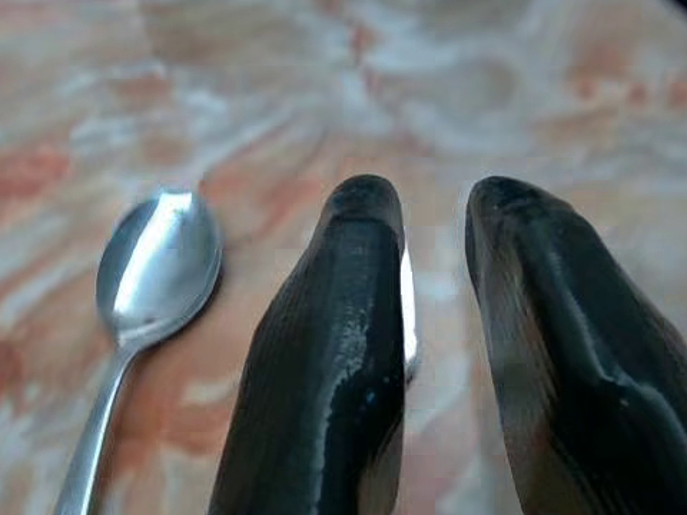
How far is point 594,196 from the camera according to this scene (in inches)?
8.27

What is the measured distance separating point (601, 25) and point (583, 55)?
0.156ft

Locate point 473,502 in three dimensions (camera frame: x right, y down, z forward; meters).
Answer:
(0.029, 0.054, 0.132)

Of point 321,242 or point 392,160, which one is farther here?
point 392,160

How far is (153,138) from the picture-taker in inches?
10.63

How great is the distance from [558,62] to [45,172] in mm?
256

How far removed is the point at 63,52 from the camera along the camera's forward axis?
1.201 ft

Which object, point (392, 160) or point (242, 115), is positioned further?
point (242, 115)

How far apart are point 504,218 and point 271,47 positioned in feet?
0.965

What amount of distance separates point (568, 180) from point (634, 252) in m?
0.042

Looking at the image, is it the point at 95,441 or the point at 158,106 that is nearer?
the point at 95,441

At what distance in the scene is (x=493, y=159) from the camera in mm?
232

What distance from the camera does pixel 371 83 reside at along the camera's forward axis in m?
0.293

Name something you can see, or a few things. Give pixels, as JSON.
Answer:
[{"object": "silver fork", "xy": [410, 312]}]

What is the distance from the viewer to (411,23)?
351mm

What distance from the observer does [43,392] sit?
6.52 inches

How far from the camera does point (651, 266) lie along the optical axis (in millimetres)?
182

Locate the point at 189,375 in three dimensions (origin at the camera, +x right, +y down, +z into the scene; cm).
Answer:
(-4.3, 3.3, 16.5)
